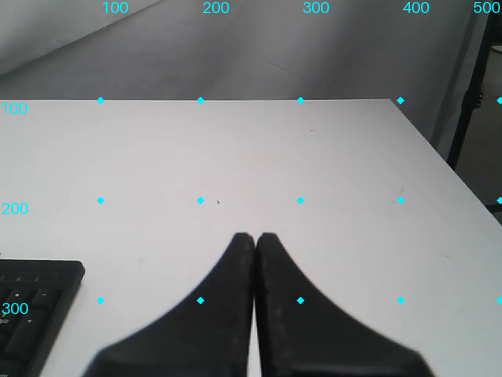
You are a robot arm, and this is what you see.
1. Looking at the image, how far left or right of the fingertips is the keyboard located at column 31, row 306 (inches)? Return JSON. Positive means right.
{"right_in": -6.2}
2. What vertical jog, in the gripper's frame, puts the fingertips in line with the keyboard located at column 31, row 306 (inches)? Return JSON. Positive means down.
{"down_in": 4.5}
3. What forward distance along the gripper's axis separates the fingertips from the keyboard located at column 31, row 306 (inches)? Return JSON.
{"answer_in": 5.1}
